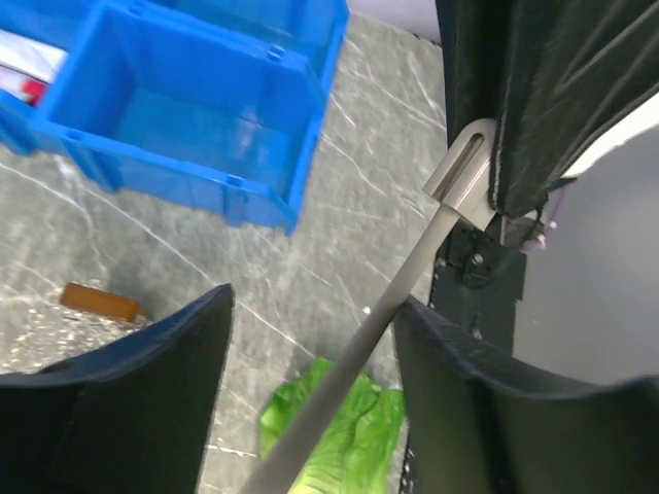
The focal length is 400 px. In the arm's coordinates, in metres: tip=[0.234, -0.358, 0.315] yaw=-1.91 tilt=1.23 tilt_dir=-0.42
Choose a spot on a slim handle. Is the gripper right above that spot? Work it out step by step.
Slim handle: pixel (391, 309)
Spot straight below the gripper: (263, 359)
Offset right in the picture ~ 0.021 m
Offset up in the picture ~ -0.008 m, ignoring height (the point only appears above the landing spot because of the viewpoint)
Picture right, in the arm's axes = (cos(yaw), sin(yaw)) = (cos(-1.91), sin(-1.91)) = (-0.333, -0.943)
Picture up, in the arm's axes = (-sin(yaw), cos(yaw)) = (0.943, -0.333)
Move = offset right * picture right + offset up * picture up = 0.021 * (-0.333, -0.943) + (-0.008) * (0.943, -0.333) = (-0.015, -0.017) m
Goal = tip + move = (0.234, -0.358) + (-0.015, -0.017) = (0.219, -0.375) m
Length of the move = sqrt((-0.015)**2 + (-0.017)**2) = 0.023 m
Lined up (within 0.02 m)? 0.023 >= 0.02, so no
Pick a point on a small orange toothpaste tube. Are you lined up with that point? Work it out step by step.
Small orange toothpaste tube: pixel (98, 302)
Spot straight below the gripper: (263, 359)
Offset right in the picture ~ -0.142 m
Offset up in the picture ~ 0.035 m
Picture right, in the arm's axes = (cos(yaw), sin(yaw)) = (cos(-1.91), sin(-1.91)) = (-0.333, -0.943)
Picture up, in the arm's axes = (-sin(yaw), cos(yaw)) = (0.943, -0.333)
Move = offset right * picture right + offset up * picture up = -0.142 * (-0.333, -0.943) + 0.035 * (0.943, -0.333) = (0.080, 0.122) m
Goal = tip + move = (0.234, -0.358) + (0.080, 0.122) = (0.314, -0.236) m
Length of the move = sqrt(0.080**2 + 0.122**2) = 0.146 m
Lined up (within 0.02 m)? 0.146 >= 0.02, so no
